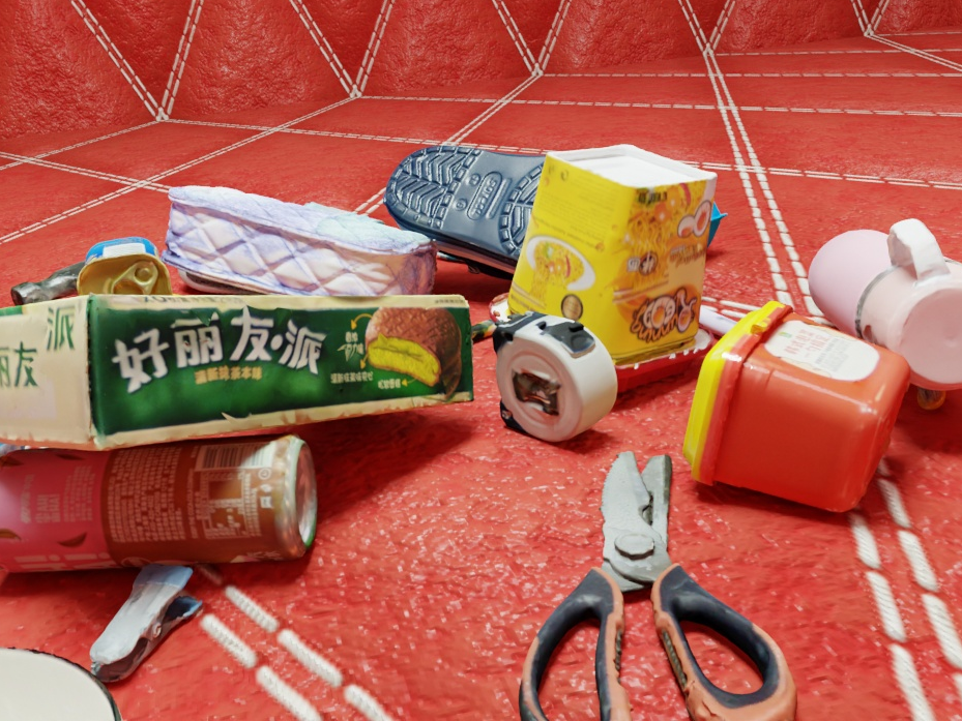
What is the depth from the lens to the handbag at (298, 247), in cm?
72.4
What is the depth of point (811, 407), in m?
0.407
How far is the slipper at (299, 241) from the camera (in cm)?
85.1
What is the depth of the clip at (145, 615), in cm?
38.5
